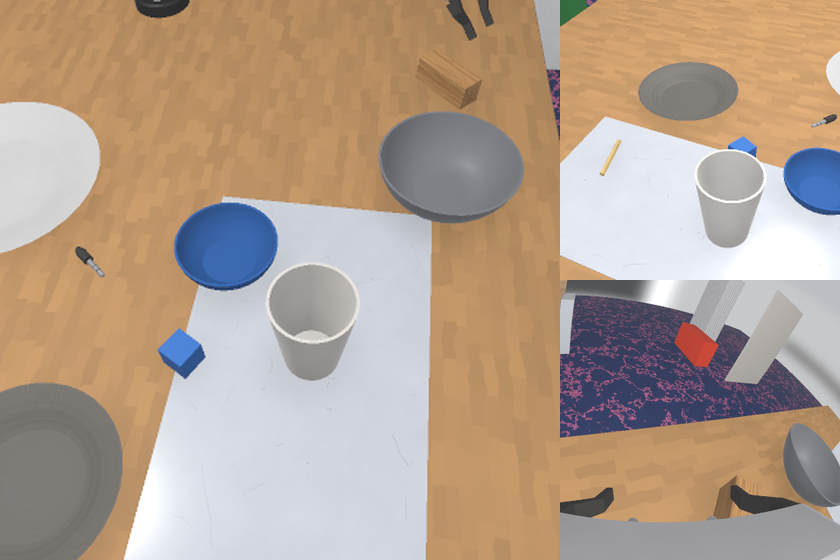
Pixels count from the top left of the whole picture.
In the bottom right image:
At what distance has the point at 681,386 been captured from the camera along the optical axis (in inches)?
66.03

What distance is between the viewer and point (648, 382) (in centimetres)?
150.5

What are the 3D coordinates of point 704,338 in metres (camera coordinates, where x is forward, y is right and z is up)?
(1.963, 0.067, 0.918)

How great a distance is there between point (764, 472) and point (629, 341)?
6.869ft

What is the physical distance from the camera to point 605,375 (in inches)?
52.29

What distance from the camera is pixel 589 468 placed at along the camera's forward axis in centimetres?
15.5

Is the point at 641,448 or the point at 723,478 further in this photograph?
the point at 723,478

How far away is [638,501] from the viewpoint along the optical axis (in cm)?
15.8

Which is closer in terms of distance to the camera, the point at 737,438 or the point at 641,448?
the point at 641,448

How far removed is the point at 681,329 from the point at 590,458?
2376 mm

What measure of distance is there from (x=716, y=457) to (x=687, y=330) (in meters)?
2.19

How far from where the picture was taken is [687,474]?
207 mm

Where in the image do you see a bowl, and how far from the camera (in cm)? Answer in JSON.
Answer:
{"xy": [815, 468], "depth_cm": 32.0}

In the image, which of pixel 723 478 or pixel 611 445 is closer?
pixel 611 445

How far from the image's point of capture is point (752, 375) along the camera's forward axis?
2.36m

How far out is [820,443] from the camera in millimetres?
326

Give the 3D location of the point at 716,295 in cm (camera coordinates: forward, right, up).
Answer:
(214.5, 27.3, 170.5)

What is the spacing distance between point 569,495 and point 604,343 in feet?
6.48
